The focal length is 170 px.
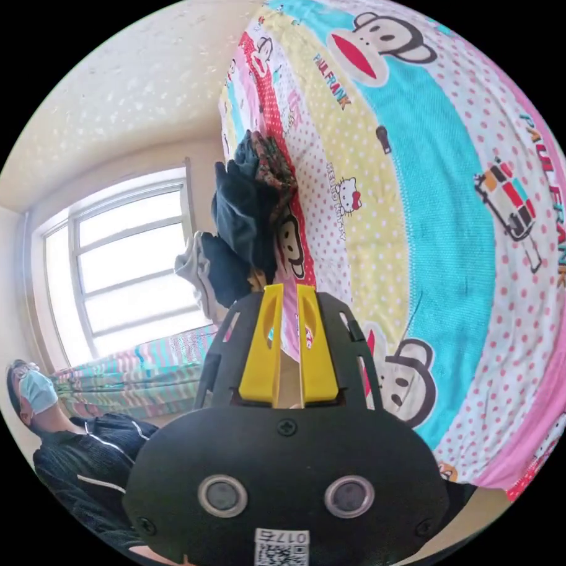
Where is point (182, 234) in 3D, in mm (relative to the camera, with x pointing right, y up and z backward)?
(-911, 448, -1402)

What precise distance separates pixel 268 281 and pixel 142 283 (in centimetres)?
133.1

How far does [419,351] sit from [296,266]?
34.2 centimetres

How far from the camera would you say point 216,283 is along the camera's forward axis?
0.588 m

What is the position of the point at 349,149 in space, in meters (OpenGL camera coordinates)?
(0.099, 0.204, -0.209)

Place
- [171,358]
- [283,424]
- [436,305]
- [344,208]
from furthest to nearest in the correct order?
[171,358] → [344,208] → [436,305] → [283,424]

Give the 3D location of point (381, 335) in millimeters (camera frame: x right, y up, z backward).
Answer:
(155, -80, -238)

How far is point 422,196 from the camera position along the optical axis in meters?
0.142

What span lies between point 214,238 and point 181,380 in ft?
3.506

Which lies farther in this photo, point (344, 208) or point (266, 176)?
point (266, 176)

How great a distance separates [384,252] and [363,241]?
1.58 inches

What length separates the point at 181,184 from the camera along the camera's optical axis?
134.8cm

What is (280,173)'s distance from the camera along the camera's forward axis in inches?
14.03

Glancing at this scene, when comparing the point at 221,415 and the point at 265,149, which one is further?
the point at 265,149

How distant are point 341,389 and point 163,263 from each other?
169.1 centimetres

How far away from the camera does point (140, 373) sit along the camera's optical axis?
97.5cm

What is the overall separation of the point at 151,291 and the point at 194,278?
1167 mm

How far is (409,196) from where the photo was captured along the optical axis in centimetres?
15.7

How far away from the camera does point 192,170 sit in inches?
46.40

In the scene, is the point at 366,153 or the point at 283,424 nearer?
the point at 283,424

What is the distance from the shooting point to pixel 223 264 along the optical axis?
59.1 cm

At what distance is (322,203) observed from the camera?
0.300 meters

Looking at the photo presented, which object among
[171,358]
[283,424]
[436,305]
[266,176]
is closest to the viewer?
[283,424]
